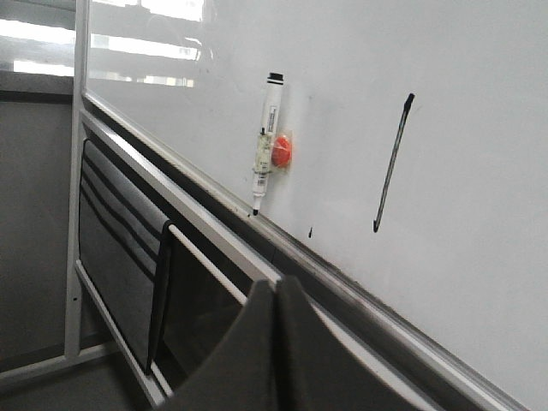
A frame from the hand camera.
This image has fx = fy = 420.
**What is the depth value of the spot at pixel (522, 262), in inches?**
around 9.7 inches

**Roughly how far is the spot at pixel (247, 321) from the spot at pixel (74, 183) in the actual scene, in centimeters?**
around 97.4 centimeters

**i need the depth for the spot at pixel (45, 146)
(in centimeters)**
around 90.6 centimeters

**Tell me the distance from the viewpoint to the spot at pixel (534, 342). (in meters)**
around 0.245 meters

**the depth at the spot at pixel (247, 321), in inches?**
around 3.5 inches

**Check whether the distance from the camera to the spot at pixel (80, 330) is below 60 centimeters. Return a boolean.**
false

